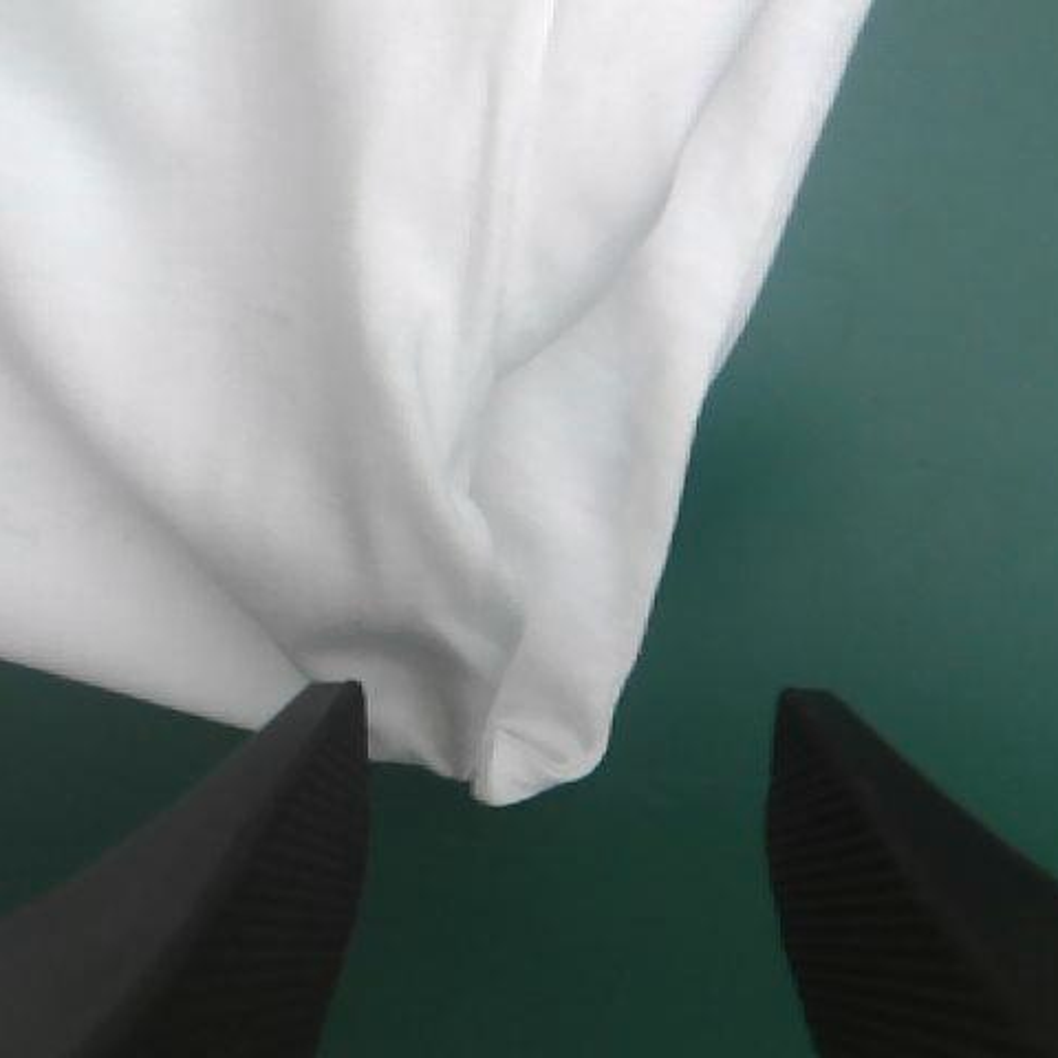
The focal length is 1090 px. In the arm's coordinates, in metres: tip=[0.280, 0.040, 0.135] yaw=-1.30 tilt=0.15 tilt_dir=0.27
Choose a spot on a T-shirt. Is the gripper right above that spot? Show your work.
T-shirt: at (294, 331)
Going straight down, the gripper lands at: (565, 614)
Gap right in the picture ≈ -0.037 m
Gap up in the picture ≈ 0.045 m
Picture right, in the arm's axes = (cos(yaw), sin(yaw)) = (cos(-1.30), sin(-1.30)) = (0.267, -0.964)
Picture up, in the arm's axes = (-sin(yaw), cos(yaw)) = (0.964, 0.267)
Move = gap right × picture right + gap up × picture up = -0.037 × (0.267, -0.964) + 0.045 × (0.964, 0.267) = (0.034, 0.048) m
Target = tip + move = (0.280, 0.040) + (0.034, 0.048) = (0.314, 0.088) m
Length of the move = √(0.034² + 0.048²) = 0.059 m
Lined up (within 0.02 m)? 0.059 ≥ 0.02, so no
